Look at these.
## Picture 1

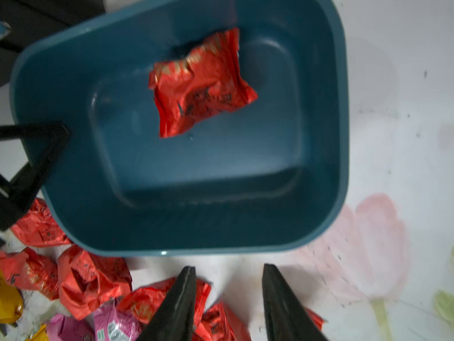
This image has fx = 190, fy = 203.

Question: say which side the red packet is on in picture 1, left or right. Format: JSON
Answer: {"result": "left"}

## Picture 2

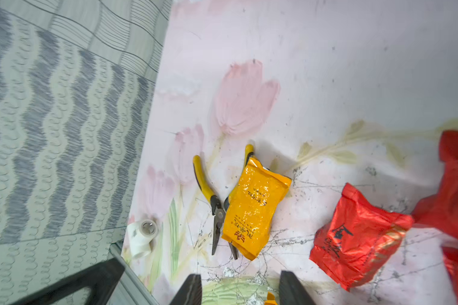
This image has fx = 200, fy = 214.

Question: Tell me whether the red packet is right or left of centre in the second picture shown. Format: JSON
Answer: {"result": "right"}

